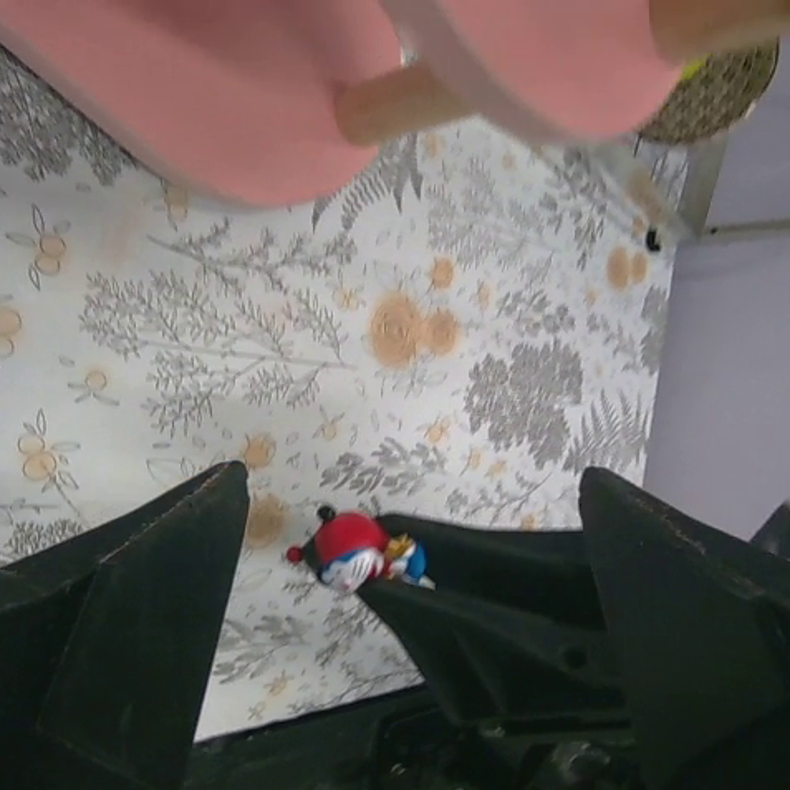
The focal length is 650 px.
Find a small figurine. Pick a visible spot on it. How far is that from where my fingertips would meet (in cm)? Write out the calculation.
Where the fingertips would meet: at (411, 482), depth: about 14.9 cm
Small figurine: at (358, 553), depth: about 22.5 cm
Ahead = object depth - fingertip depth = 22.5 - 14.9 = 7.6 cm
Right of the fingertips: about -1.9 cm
Down from the fingertips: about 3.4 cm
Total distance = sqrt(ahead^2 + right^2 + down^2) = sqrt(7.6^2 + (-1.9)^2 + 3.4^2) = 8.5 cm
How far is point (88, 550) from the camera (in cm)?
9.3
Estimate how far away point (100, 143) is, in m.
0.274
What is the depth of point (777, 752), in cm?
7.0
